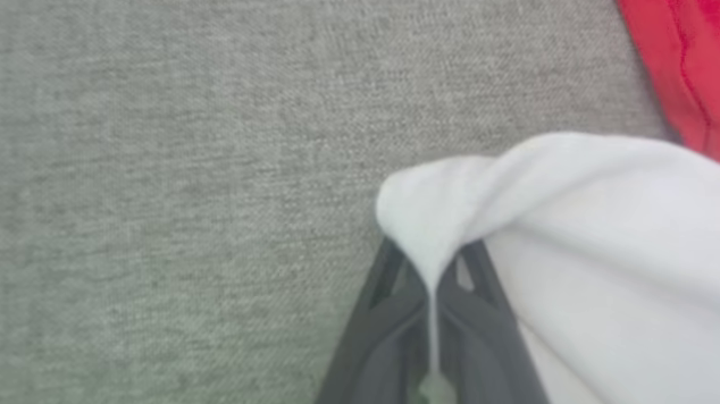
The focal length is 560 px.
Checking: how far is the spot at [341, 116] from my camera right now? about 11.9cm
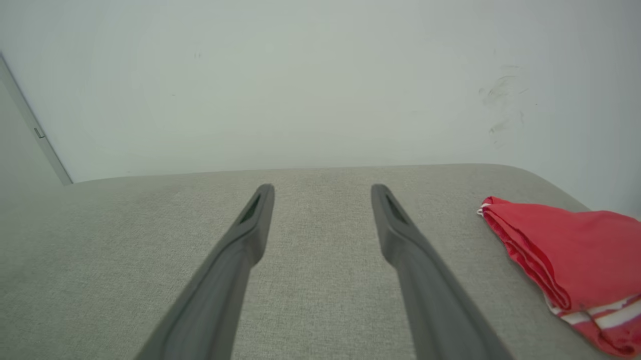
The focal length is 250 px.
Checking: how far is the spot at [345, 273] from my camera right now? about 25.7cm
